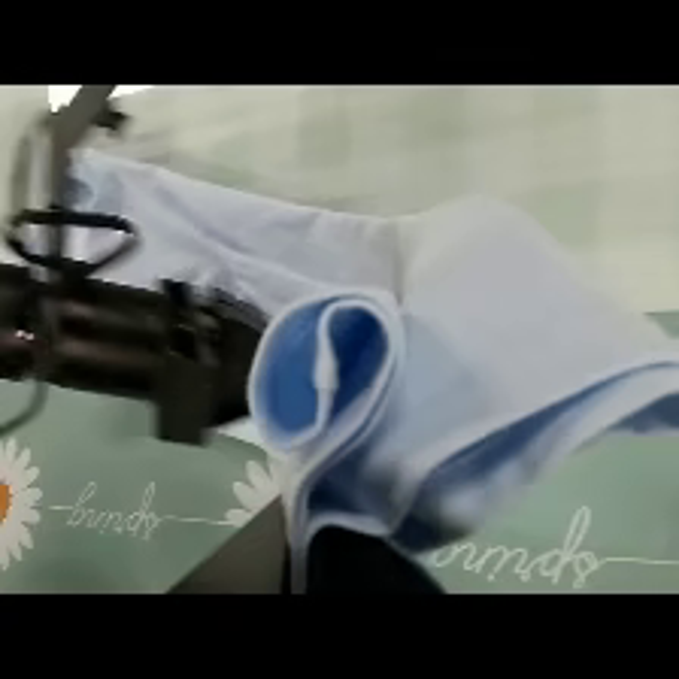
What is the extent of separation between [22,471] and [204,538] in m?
0.203

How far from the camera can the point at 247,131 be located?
1.718ft

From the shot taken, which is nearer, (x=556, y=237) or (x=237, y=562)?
(x=237, y=562)

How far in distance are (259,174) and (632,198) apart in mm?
254

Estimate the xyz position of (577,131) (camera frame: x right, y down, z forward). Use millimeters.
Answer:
(166, -144, 409)

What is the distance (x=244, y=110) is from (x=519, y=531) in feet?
1.179

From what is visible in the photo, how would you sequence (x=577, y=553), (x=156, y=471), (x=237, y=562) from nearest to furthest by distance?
(x=237, y=562), (x=577, y=553), (x=156, y=471)

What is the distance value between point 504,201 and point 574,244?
50 mm

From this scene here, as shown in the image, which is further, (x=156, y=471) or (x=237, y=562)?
(x=156, y=471)

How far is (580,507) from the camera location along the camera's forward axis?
1.253 ft

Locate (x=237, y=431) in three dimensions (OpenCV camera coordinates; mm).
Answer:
(-41, 39, 500)

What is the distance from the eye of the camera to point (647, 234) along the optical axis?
38.6 cm

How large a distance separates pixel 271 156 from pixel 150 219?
121 mm

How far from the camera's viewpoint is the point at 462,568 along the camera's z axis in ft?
1.354

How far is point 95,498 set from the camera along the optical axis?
56.4 cm

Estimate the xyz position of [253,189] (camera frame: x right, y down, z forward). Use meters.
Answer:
(-0.031, -0.140, 0.517)

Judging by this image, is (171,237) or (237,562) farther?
(171,237)

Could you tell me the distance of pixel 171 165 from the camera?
1.835 feet

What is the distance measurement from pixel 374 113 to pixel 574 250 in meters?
0.167

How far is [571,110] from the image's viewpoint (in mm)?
412

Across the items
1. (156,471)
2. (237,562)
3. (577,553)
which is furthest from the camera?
(156,471)

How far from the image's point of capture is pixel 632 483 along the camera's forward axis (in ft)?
1.219

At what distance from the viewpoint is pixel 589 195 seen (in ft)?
1.322
